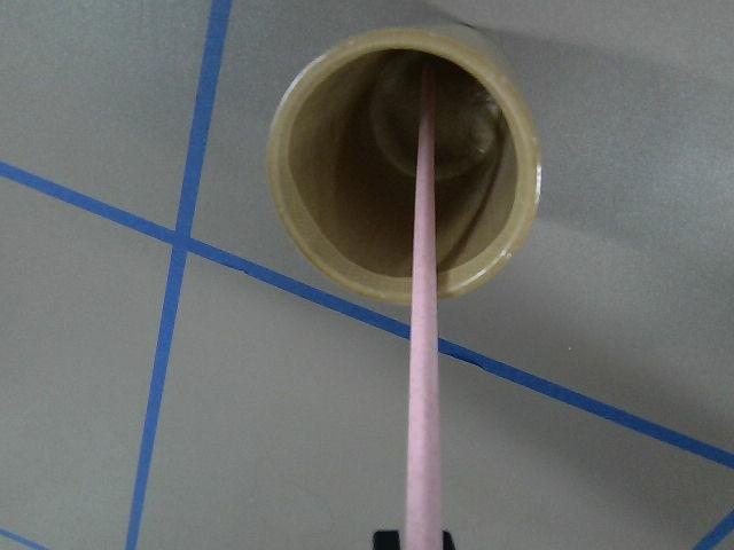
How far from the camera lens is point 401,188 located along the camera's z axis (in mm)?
251

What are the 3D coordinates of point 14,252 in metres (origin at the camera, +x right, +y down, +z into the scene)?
(-0.243, -0.014, 0.362)

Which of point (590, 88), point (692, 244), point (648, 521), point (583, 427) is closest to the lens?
point (590, 88)

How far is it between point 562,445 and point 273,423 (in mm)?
199

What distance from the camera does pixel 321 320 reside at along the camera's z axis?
33.7 centimetres

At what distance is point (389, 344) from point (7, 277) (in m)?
0.27

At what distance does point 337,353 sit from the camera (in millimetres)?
346

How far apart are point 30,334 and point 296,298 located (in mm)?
217

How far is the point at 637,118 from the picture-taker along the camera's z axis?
251 mm

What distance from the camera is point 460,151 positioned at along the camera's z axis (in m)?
0.26

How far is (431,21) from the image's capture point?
25.1 centimetres

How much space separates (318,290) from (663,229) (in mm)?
193

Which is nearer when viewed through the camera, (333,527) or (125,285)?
(125,285)

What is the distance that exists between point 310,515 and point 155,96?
0.33 m

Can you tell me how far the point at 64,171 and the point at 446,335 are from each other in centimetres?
25.5

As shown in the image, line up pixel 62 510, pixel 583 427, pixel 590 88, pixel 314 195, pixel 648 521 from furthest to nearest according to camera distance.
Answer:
1. pixel 62 510
2. pixel 648 521
3. pixel 583 427
4. pixel 590 88
5. pixel 314 195

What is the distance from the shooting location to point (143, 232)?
334mm

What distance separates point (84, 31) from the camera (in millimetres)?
285

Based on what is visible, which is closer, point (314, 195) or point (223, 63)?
point (314, 195)

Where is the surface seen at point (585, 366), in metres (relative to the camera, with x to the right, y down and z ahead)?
(0.128, 0.055, 0.314)

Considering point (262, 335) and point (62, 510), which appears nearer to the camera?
point (262, 335)

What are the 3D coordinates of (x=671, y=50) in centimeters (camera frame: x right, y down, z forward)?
(13.5, -10.0, 23.6)

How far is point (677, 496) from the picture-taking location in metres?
0.34
